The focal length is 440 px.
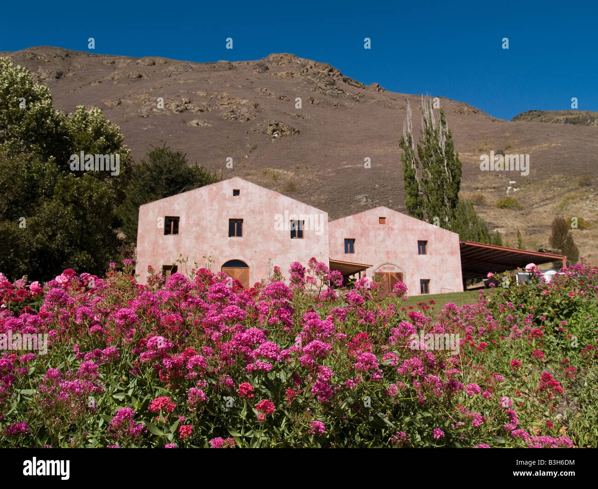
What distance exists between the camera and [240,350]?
326cm

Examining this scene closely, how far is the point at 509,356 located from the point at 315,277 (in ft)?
11.2

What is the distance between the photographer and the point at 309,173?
6712 centimetres

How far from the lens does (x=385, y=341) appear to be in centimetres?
435

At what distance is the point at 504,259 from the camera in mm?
30500

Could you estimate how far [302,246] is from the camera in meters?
23.8

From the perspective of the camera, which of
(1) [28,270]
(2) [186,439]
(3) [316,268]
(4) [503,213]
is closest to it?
(2) [186,439]

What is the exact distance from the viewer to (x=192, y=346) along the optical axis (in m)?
3.75

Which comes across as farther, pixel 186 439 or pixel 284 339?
pixel 284 339

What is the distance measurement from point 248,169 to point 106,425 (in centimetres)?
6770

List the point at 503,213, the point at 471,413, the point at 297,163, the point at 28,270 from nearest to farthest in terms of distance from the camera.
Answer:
the point at 471,413 < the point at 28,270 < the point at 503,213 < the point at 297,163

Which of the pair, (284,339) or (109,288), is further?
(109,288)

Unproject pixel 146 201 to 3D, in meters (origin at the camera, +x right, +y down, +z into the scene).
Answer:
(-11.89, -3.35, 34.66)

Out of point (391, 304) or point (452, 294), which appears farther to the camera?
point (452, 294)

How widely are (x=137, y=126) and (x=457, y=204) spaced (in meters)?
63.5

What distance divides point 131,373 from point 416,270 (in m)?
25.2

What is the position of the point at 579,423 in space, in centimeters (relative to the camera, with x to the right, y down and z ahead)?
(333, 212, 527)

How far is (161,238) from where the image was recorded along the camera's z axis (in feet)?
74.9

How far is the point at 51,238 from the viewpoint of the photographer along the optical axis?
22391 mm

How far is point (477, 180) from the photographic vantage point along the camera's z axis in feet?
210

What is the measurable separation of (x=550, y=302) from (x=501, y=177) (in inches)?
2458

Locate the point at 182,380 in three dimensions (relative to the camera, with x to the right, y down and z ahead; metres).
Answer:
(-0.87, 1.01, 3.30)

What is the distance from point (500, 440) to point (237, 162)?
71.6 m
